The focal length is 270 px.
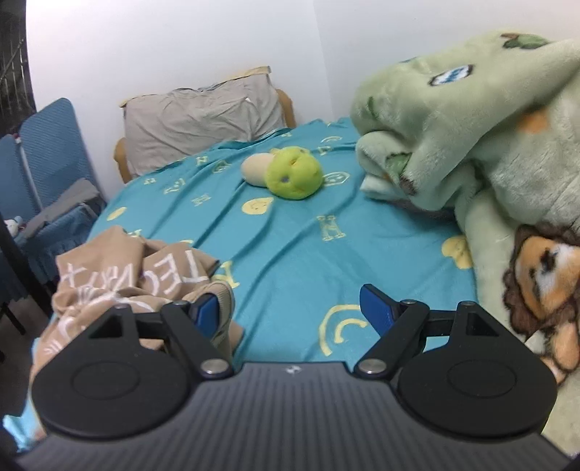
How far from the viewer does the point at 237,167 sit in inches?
29.78

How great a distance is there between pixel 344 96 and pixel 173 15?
934 millimetres

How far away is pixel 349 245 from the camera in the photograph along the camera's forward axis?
1.297 ft

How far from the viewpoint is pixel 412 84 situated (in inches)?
11.18

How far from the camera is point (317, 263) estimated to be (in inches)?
14.04

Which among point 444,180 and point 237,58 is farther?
point 237,58

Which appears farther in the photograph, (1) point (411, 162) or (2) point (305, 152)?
(2) point (305, 152)

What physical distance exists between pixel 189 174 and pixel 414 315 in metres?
0.784

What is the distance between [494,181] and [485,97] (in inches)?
3.64

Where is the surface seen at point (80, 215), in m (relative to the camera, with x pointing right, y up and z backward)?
(-0.814, 0.039, -0.782)

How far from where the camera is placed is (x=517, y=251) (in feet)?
0.687

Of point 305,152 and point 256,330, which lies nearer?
point 256,330

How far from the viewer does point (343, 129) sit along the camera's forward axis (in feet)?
3.330

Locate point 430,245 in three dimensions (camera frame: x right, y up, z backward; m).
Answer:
(0.188, -0.027, -0.343)

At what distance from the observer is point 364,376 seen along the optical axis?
54mm

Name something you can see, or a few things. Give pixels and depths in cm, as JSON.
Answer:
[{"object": "light green fleece blanket", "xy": [471, 126], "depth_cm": 21.0}, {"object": "grey pillow", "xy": [203, 120], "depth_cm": 95.6}, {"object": "green plush toy", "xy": [293, 176], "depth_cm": 53.3}]

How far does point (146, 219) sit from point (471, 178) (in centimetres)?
64.7

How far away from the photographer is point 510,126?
18.8 cm
